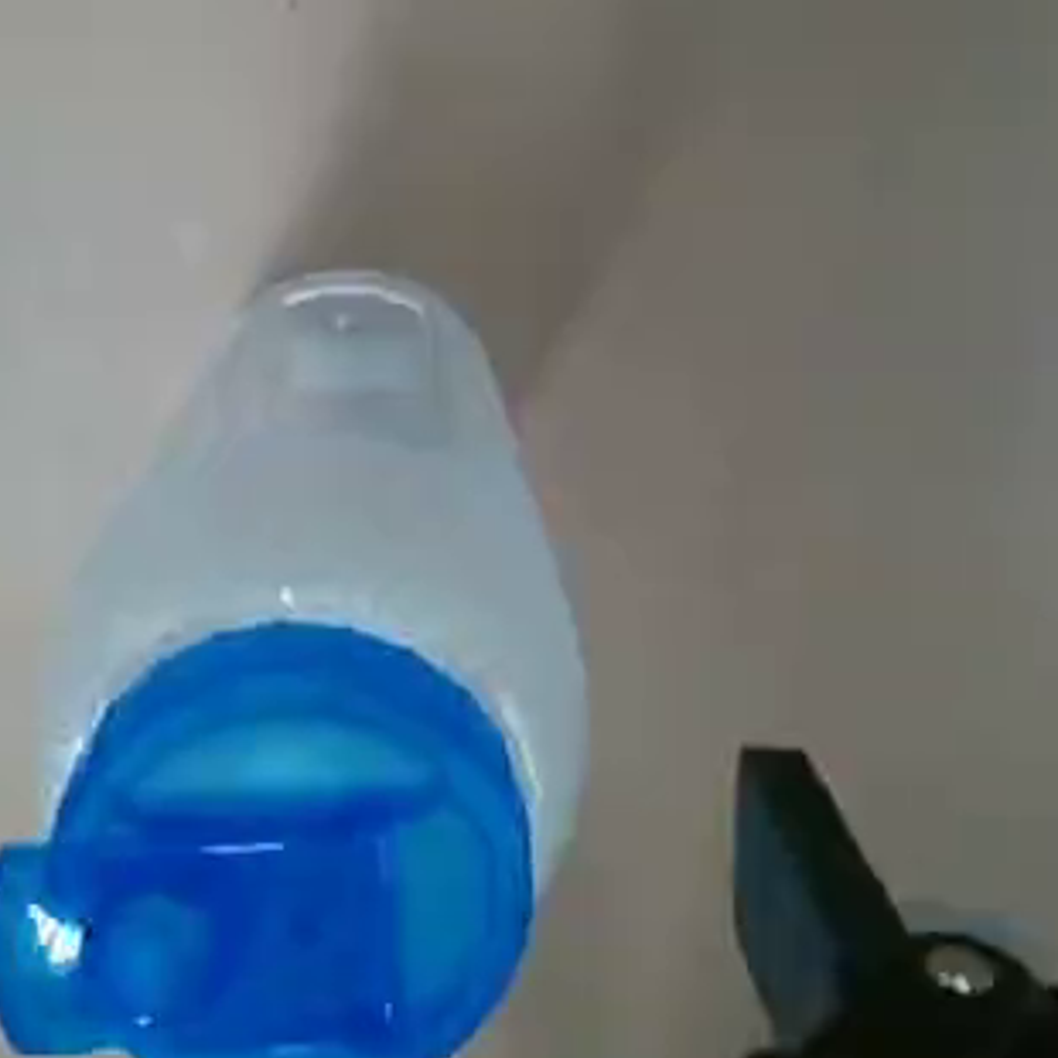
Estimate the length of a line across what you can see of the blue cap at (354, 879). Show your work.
Physical size ~ 6.0 cm
Edges: (59, 811), (528, 919)
Size in the image = sqrt((528 - 59)**2 + (919 - 811)**2) = 481 px
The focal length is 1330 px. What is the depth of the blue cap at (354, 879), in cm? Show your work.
Depth = focal length * physical size / size in the image = 1330 * 6.0 / 481 = 16.6 cm
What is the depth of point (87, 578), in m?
0.222
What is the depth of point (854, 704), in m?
0.425
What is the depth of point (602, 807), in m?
0.427
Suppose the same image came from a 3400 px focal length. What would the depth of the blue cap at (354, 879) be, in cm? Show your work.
Depth = focal length * physical size / size in the image = 3400 * 6.0 / 481 = 42.4 cm
